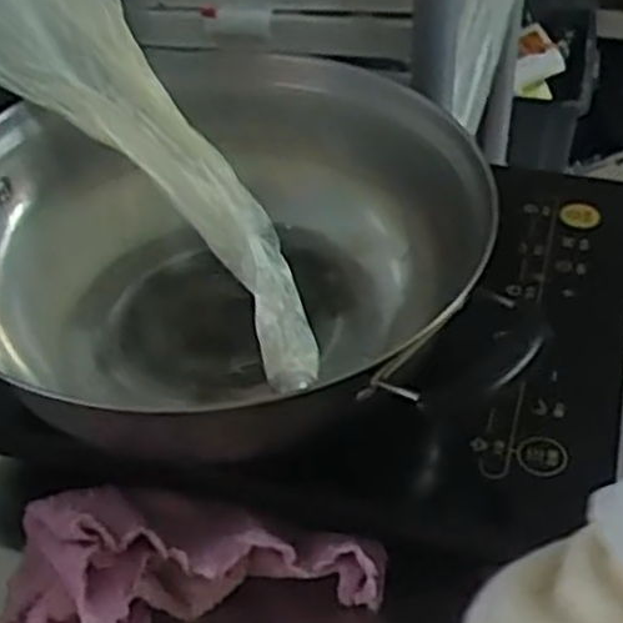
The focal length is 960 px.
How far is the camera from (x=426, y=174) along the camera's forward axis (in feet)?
1.759

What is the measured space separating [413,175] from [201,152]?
11.8 cm

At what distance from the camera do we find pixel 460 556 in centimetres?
45.3

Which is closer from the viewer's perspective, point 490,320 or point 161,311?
point 490,320

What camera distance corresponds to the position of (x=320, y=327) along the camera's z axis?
0.526 m

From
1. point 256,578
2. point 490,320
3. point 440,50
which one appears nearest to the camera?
point 490,320

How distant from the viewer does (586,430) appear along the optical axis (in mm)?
457

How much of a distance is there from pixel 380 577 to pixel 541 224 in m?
0.246

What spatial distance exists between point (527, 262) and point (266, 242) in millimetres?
150

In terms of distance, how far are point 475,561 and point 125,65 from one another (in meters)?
0.327

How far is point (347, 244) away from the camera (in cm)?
56.5

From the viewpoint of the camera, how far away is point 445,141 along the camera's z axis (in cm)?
52.2

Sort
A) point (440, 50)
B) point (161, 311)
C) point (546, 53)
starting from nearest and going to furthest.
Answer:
point (161, 311) < point (440, 50) < point (546, 53)

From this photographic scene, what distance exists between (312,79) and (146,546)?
295 millimetres

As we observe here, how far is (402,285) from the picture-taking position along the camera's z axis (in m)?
0.531

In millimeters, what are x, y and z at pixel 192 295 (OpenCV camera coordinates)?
(-67, -9, 549)

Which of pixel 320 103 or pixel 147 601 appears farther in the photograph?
pixel 320 103

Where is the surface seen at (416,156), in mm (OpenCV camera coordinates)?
(58, -85, 539)

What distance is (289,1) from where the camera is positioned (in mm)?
776

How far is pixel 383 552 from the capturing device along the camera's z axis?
0.456 metres

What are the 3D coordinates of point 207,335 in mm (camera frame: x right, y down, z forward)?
(-56, 13, 524)

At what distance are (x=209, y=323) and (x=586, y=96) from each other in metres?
1.199

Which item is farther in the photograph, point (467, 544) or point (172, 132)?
point (172, 132)
